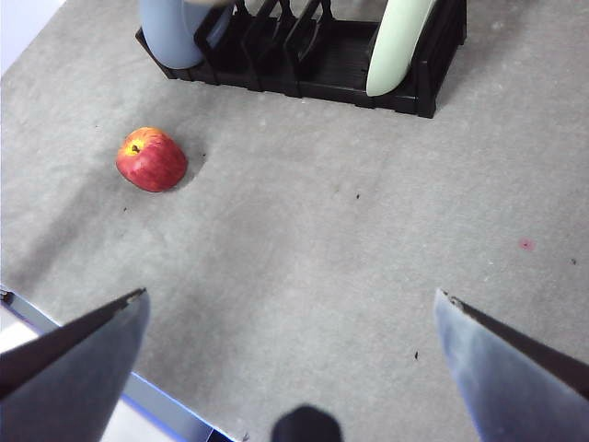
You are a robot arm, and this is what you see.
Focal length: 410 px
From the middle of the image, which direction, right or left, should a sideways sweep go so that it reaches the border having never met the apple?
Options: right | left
right
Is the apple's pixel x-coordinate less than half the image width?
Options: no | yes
yes
